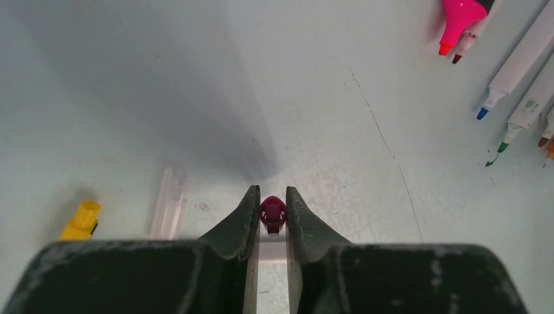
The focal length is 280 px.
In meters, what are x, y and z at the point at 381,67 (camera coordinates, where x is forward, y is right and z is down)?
(0.156, 0.057, -0.050)

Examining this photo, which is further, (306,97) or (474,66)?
(474,66)

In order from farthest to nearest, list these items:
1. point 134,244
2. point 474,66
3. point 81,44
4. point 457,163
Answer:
point 457,163 > point 474,66 > point 81,44 > point 134,244

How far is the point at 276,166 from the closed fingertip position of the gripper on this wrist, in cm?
1.7

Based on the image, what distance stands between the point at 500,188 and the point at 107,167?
268mm

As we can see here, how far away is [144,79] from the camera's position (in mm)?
129

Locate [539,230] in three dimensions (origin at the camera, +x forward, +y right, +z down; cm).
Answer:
(24.7, 23.2, 6.5)

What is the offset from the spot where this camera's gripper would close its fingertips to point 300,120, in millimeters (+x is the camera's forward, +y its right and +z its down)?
(6, 14, -38)

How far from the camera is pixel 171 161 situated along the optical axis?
0.145m

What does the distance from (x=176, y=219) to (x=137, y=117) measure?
5.9 centimetres

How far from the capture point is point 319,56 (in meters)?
0.145

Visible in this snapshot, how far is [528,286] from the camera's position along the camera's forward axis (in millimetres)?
274

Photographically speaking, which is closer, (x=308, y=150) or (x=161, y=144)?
(x=161, y=144)

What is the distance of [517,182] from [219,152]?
0.755ft

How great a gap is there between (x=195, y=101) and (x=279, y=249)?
0.106m

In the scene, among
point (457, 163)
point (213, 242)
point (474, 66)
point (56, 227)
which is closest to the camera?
point (213, 242)

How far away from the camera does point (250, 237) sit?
8.3cm

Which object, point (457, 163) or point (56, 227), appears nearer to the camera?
point (56, 227)

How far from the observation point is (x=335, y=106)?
15.7 centimetres

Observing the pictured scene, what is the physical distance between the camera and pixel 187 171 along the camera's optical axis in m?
0.149

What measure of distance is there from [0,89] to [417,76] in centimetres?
20.4

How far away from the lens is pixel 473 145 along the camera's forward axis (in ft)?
0.634

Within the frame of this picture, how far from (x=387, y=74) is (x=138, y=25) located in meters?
0.128

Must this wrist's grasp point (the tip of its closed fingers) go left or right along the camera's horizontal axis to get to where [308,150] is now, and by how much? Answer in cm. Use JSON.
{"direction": "right", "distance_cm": 2.0}

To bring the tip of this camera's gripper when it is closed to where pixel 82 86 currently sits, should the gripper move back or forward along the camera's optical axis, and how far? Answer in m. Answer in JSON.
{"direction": "back", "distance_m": 0.026}

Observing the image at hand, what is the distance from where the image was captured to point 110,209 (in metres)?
0.145

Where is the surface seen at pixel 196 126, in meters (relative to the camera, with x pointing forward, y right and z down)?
(0.142, -0.042, -0.016)
